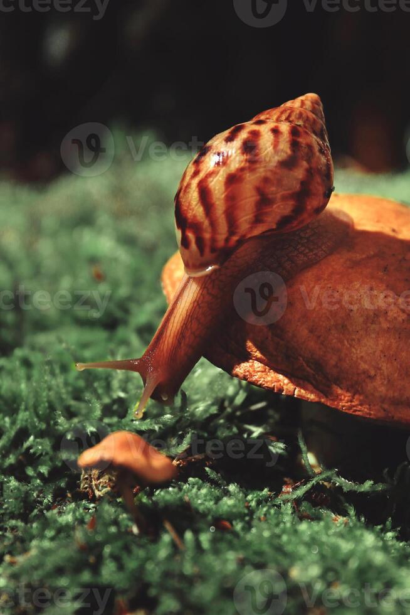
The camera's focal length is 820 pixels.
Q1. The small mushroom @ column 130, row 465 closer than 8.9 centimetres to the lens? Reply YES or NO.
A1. NO

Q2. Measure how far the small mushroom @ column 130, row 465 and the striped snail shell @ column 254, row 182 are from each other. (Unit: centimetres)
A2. 7.2

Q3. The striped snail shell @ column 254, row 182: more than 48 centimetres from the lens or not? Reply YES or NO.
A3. NO

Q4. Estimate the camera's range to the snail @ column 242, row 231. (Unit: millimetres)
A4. 201

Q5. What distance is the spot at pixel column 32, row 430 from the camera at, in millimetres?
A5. 231

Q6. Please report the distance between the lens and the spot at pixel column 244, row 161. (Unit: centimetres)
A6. 19.7

